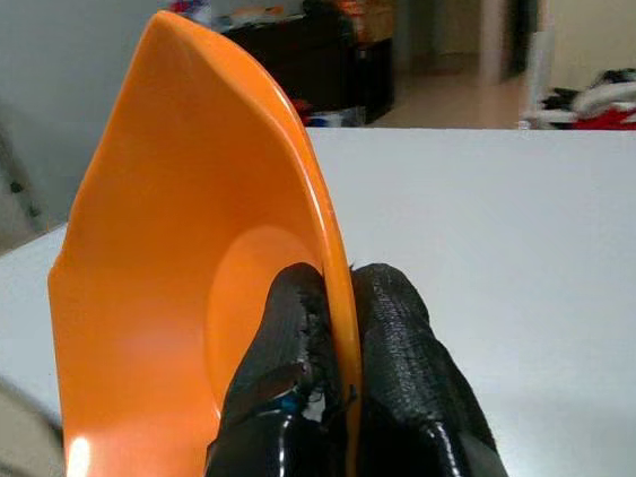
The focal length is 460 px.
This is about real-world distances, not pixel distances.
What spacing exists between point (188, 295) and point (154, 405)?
0.153 ft

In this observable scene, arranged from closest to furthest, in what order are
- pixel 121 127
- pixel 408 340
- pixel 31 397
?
pixel 408 340, pixel 121 127, pixel 31 397

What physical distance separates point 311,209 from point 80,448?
162 mm

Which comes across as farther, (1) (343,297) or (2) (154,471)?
(2) (154,471)

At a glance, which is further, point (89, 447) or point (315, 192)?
point (89, 447)

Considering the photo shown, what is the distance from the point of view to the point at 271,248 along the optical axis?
14.2 centimetres

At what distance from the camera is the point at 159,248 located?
173 millimetres

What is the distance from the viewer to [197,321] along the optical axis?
180mm

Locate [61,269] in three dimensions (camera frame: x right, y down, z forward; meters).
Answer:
(-0.105, 0.013, 0.183)

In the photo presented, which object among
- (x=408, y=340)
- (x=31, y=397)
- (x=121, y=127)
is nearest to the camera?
(x=408, y=340)

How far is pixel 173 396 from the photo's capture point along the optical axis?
7.05 inches

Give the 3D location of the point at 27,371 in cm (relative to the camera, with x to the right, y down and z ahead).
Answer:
(-22.9, 10.5, 35.1)

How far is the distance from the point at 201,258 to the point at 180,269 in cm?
1.2

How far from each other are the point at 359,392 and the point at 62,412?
0.165 m

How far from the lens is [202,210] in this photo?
0.517 feet

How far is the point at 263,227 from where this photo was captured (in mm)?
143

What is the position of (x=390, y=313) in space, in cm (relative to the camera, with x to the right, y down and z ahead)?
(1.1, 1.1, 7.0)

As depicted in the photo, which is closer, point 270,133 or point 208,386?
point 270,133

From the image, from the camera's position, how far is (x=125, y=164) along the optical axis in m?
0.154

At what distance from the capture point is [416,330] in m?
0.068

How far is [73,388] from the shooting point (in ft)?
0.600
